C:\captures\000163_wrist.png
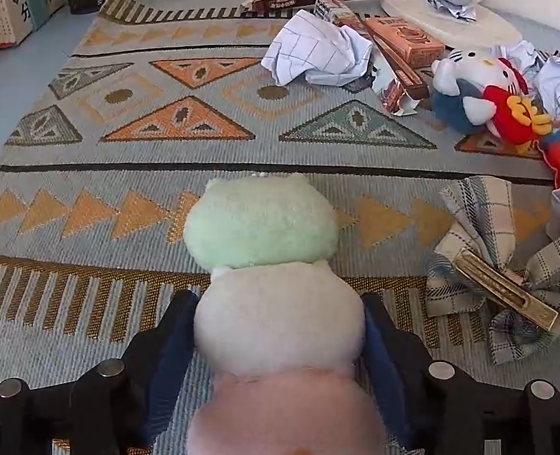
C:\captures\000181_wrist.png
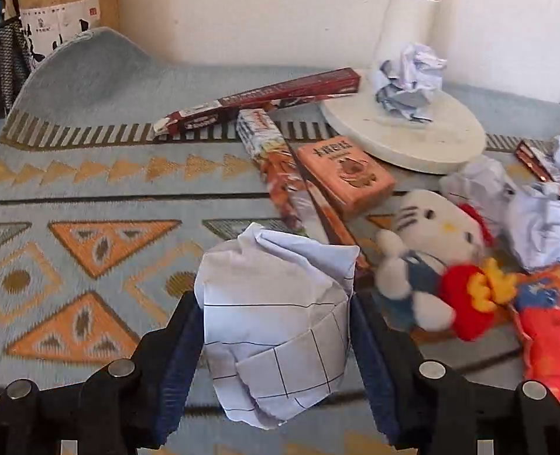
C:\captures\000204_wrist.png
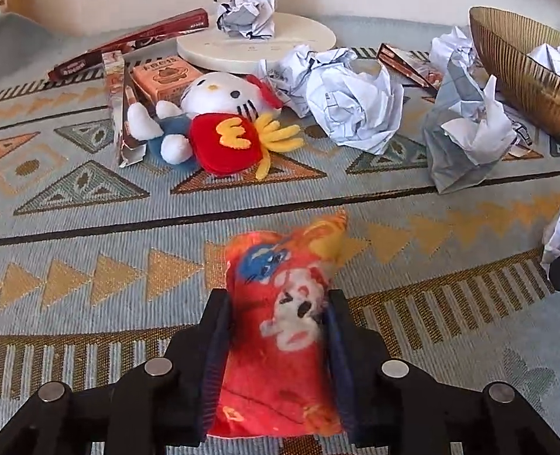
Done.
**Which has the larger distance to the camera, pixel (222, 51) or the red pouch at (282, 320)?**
pixel (222, 51)

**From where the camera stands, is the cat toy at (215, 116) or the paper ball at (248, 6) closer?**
cat toy

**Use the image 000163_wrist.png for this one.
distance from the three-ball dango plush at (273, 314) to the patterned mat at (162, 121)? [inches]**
5.5

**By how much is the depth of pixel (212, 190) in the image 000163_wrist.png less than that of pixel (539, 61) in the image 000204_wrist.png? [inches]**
3.6

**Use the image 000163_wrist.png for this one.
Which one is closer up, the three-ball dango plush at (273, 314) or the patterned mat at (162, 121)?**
three-ball dango plush

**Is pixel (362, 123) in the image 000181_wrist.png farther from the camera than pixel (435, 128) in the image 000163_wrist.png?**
yes

